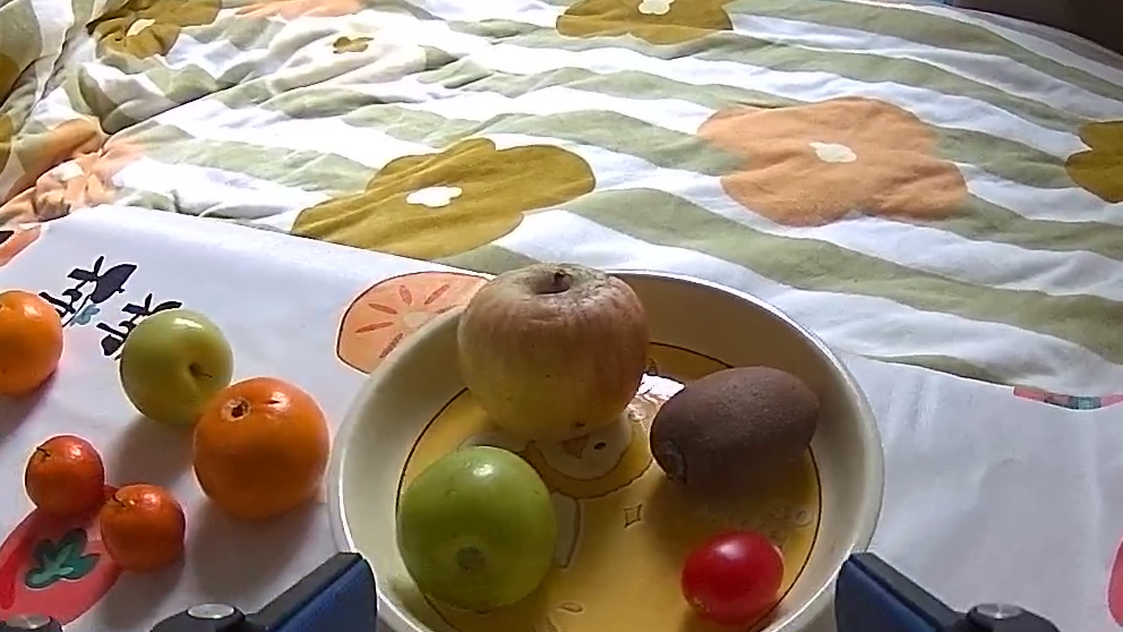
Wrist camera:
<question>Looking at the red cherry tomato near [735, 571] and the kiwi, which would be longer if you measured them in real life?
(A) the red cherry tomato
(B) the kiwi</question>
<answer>(B)</answer>
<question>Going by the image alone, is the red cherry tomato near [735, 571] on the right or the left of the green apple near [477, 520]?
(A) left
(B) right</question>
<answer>(B)</answer>
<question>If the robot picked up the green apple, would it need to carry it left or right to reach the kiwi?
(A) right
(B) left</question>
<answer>(A)</answer>
